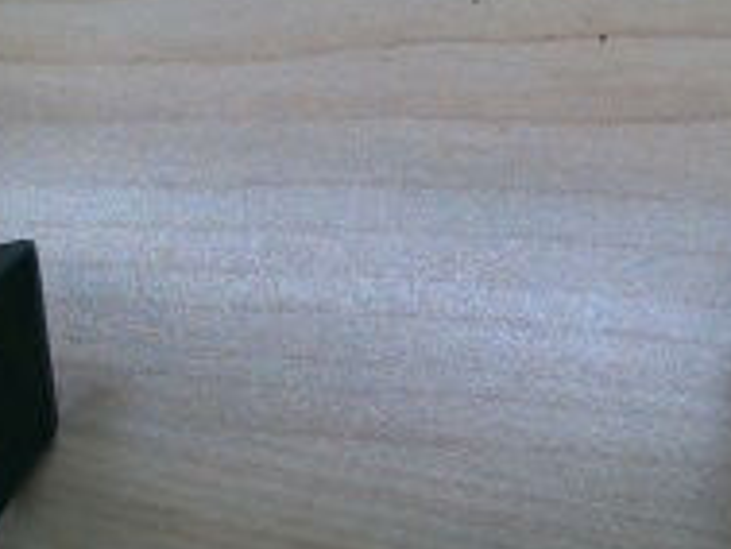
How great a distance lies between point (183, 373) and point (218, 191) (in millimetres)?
33

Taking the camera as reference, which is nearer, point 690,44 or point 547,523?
point 547,523

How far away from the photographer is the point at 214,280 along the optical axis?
13.5cm

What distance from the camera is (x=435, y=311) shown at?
0.13 metres

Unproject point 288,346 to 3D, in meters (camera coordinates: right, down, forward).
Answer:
(-0.012, 0.011, 0.130)

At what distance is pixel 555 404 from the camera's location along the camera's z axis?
0.13 metres

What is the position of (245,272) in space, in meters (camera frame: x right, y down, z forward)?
(-0.019, 0.000, 0.137)

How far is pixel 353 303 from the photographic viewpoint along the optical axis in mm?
134

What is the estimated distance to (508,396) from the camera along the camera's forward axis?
12.7 centimetres

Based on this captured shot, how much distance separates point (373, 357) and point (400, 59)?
6.0 cm

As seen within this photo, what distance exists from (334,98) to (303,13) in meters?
0.02

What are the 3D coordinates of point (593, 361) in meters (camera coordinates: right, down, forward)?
(0.035, 0.013, 0.130)

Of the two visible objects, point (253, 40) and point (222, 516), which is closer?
point (222, 516)

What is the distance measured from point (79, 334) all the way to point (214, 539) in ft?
0.12

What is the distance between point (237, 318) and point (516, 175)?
54 mm

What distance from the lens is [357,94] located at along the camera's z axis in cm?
15.4

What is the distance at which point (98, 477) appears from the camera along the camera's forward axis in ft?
0.39

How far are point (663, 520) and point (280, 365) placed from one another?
0.06 m

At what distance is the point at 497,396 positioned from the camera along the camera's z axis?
0.418 ft

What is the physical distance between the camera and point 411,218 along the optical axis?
142 millimetres
